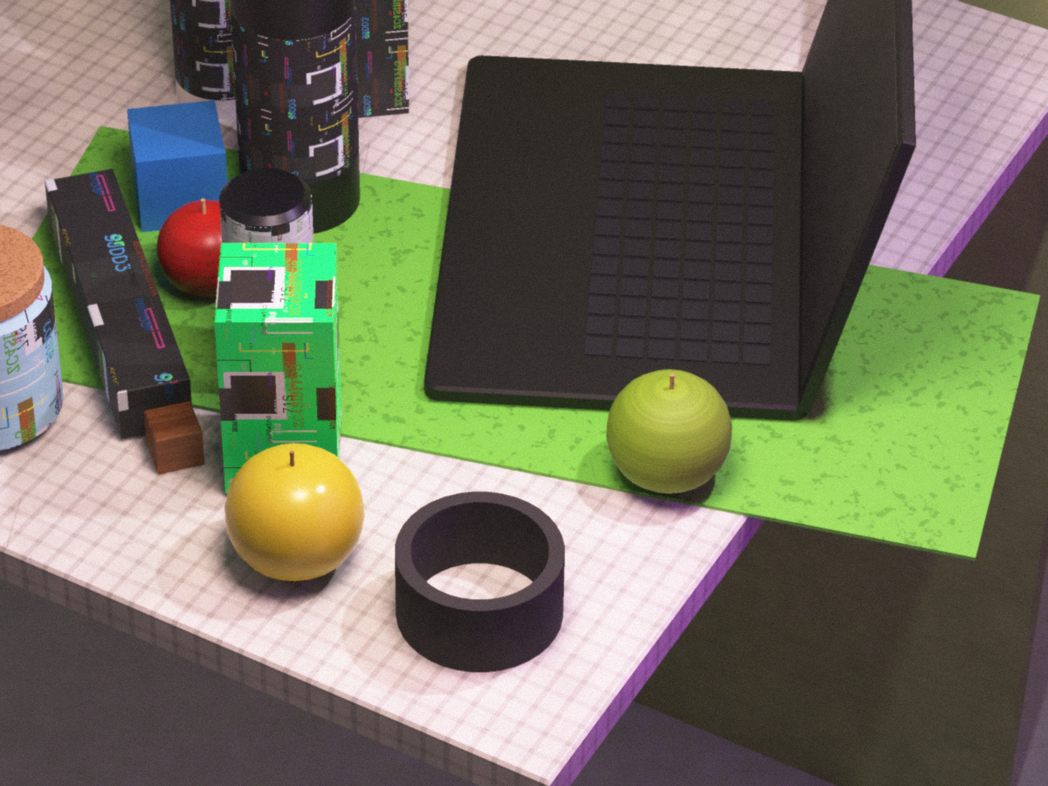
Prompt: How far does the camera sit from the spot at [19, 380]?
Response: About 1.93 meters from the camera.

Prompt: How far does the camera sit from the laptop at [669, 219]?
Response: About 2.11 meters from the camera.

Prompt: How far does the camera sit from the block at [174, 437]?
Response: About 1.94 meters from the camera.

